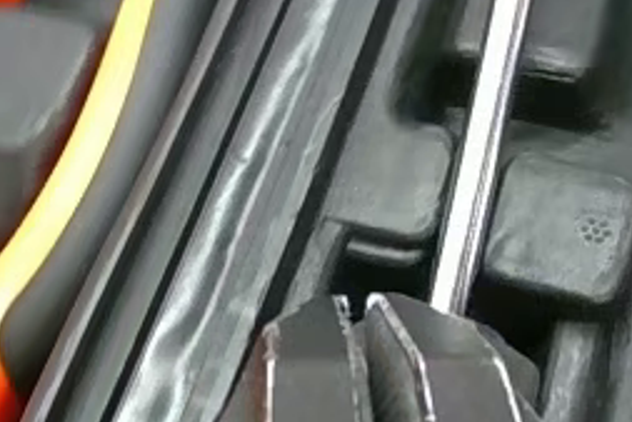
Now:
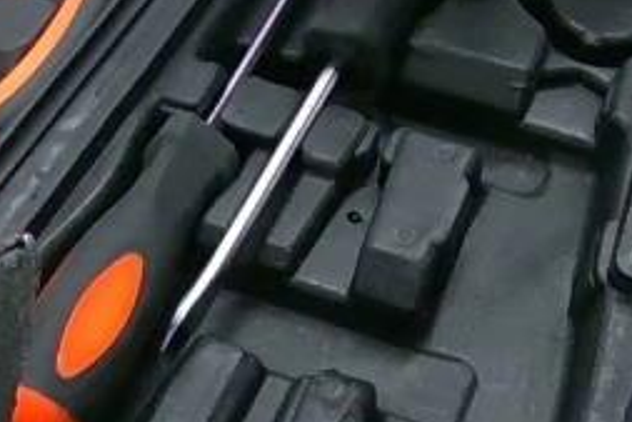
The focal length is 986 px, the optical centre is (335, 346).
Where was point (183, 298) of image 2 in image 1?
out of view
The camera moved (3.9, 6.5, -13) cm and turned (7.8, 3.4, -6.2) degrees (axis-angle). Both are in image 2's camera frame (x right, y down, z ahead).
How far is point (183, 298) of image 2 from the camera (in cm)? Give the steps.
In image 1: out of view, so can't triangulate
Estimated depth: about 22.5 cm
